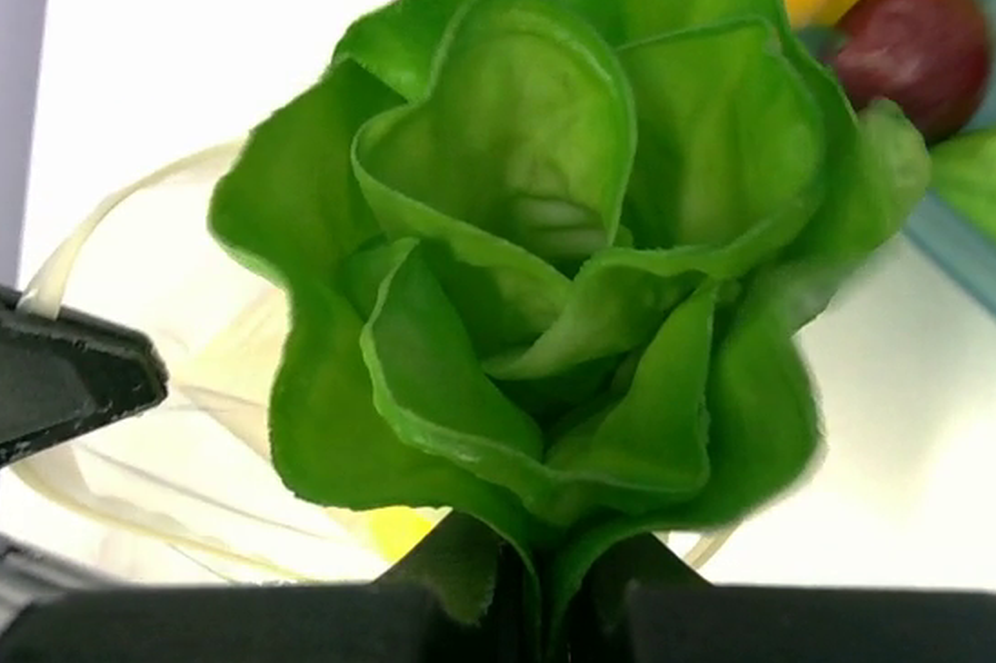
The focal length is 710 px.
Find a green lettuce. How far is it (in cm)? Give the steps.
Pixel: (566, 193)
Endpoints: (297, 491), (806, 52)
Apparent span = sqrt((806 - 297)^2 + (491 - 52)^2) = 672 px
Real span: about 9.6 cm
Distance from the camera = focal length * real span / apparent span = 710 * 9.6 / 672 = 10.1 cm
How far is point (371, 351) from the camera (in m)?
0.088
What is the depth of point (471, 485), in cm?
9.2
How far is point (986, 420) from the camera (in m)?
0.279
